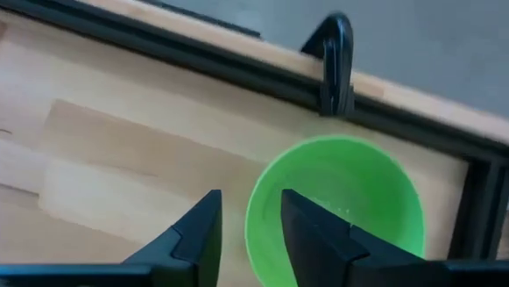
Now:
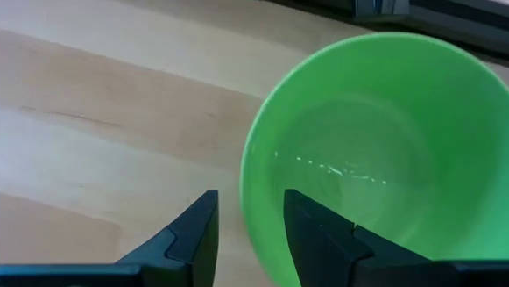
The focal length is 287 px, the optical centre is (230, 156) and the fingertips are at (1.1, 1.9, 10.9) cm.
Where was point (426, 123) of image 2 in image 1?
[366, 186]
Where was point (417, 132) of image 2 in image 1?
[361, 191]
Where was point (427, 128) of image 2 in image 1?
[367, 190]
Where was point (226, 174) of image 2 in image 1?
[233, 214]
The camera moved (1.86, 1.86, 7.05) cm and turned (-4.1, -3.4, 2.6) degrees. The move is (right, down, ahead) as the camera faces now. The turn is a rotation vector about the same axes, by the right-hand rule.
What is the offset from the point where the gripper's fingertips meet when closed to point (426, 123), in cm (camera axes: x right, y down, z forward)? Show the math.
Match in image 1: (366, 186)
Lens distortion: small
Corrected for the turn = (366, 186) rotated by (4.1, 3.4, -2.6) degrees = (388, 159)
Disparity in x = 388 - 426 = -38 px
Pixels from centre = 388 - 230 = 158 px
Depth = (focal length × move right - pixels from centre × move ahead) / disparity = (287 × 1.86 - 158 × 7.05) / (-38) = (533.82 - 1113.9) / (-38) = -580.08 / (-38) = 15.3 cm
Right of the camera = (x - centre x) × depth / focal length = (426 - 230) × 15.3 / 287 = 10.4 cm
Down from the camera = (y - centre y) × depth / focal length = (123 - 156) × 15.3 / 287 = -1.8 cm
Offset = (right, down, depth) - fingertips = (10.4, -1.8, 15.3) - (1.1, 1.9, 10.9) = (9.3, -3.7, 4.4) cm
If I closed now, would that point be between the fingertips? no
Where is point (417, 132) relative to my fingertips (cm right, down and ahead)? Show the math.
Match in image 1: (361, 191)
Lens distortion: small
Corrected for the turn = (361, 191) rotated by (4.1, 3.4, -2.6) degrees = (382, 165)
Disparity in x = 382 - 417 = -35 px
Pixels from centre = 382 - 230 = 152 px
Depth = (focal length × move right - pixels from centre × move ahead) / disparity = (287 × 1.86 - 152 × 7.05) / (-35) = (533.82 - 1071.6) / (-35) = -537.78 / (-35) = 15.4 cm
Right of the camera = (x - centre x) × depth / focal length = (417 - 230) × 15.4 / 287 = 10.0 cm
Down from the camera = (y - centre y) × depth / focal length = (132 - 156) × 15.4 / 287 = -1.3 cm
Offset = (right, down, depth) - fingertips = (10.0, -1.3, 15.4) - (1.1, 1.9, 10.9) = (8.9, -3.2, 4.5) cm
If I closed now, would that point be between the fingertips? no
